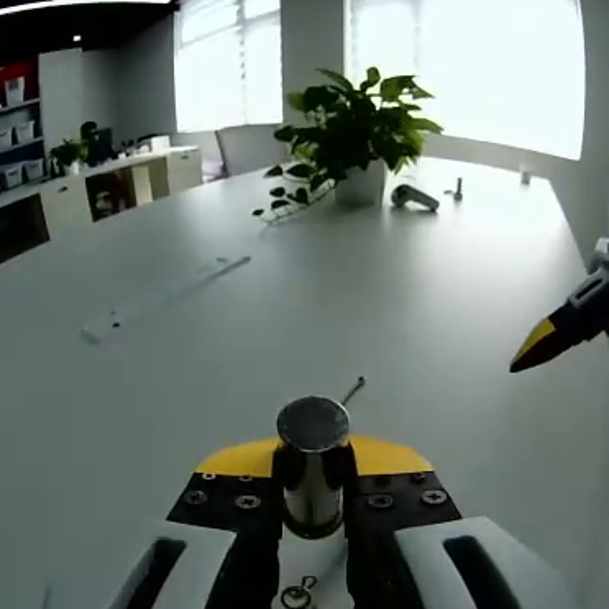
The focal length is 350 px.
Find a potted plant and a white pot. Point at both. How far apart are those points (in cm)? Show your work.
Potted plant: at (365, 128), depth ≈ 76.3 cm
White pot: at (365, 186), depth ≈ 83.7 cm
Gap in the image plane ≈ 12.6 cm
Depth gap = 83.7 - 76.3 = 7.4 cm
Total distance = √(gap in the image plane² + depth gap²) = √(12.6² + 7.4²) = 14.6 cm
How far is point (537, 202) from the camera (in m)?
0.993
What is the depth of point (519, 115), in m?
1.780
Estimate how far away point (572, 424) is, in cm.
23.9
